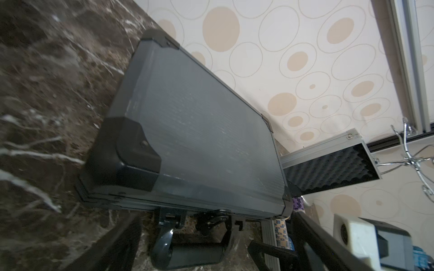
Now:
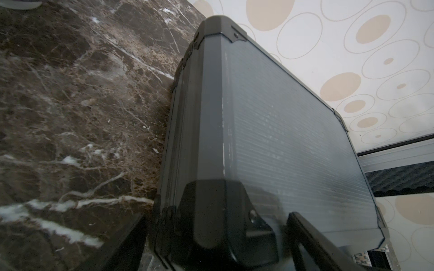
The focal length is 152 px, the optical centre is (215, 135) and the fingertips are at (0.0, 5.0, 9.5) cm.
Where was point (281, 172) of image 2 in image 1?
[183, 132]
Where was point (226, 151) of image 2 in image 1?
[132, 104]
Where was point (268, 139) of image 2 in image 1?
[178, 111]
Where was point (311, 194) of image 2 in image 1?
[211, 154]
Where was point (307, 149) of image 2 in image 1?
[217, 129]
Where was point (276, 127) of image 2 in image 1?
[189, 107]
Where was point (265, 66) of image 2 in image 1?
[191, 69]
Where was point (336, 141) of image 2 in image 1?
[255, 134]
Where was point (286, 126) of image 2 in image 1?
[199, 110]
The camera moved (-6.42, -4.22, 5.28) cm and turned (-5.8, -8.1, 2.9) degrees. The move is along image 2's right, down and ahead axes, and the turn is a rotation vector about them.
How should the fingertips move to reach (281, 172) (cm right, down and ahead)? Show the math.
Match in image 1: (183, 132)
Lens distortion: small
Without the rotation = (183, 132) rotated by (5.8, 8.1, -2.9) degrees = (204, 118)
Parallax in x = 204 − 281 = -77 px
Pixels from centre = 204 − 215 = -11 px
Depth = (focal length × move right − pixels from centre × move ahead) / parallax = (152 × (-6.42) − (-11) × 5.28) / (-77) = (-975.84 − (-58.08)) / (-77) = -917.76 / (-77) = 11.9 cm
Right of the camera ≈ 5.2 cm
Down from the camera ≈ 2.7 cm
Offset = (right, down, depth) − fingertips = (5.2, 2.7, 11.9) − (0.0, 5.0, 9.5) = (5.2, -2.3, 2.4) cm
Would closing now pinch that exact spot? no
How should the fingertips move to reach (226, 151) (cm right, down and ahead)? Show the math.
Match in image 1: (132, 104)
Lens distortion: small
Without the rotation = (132, 104) rotated by (5.8, 8.1, -2.9) degrees = (155, 94)
Parallax in x = 155 − 226 = -71 px
Pixels from centre = 155 − 215 = -60 px
Depth = (focal length × move right − pixels from centre × move ahead) / parallax = (152 × (-6.42) − (-60) × 5.28) / (-71) = (-975.84 − (-316.8)) / (-71) = -659.04 / (-71) = 9.3 cm
Right of the camera = (x − centre x) × depth / focal length = (226 − 215) × 9.3 / 152 = 0.7 cm
Down from the camera = (y − centre y) × depth / focal length = (151 − 135) × 9.3 / 152 = 1.0 cm
Offset = (right, down, depth) − fingertips = (0.7, 1.0, 9.3) − (0.0, 5.0, 9.5) = (0.7, -4.0, -0.2) cm
Would closing now pinch that exact spot? no
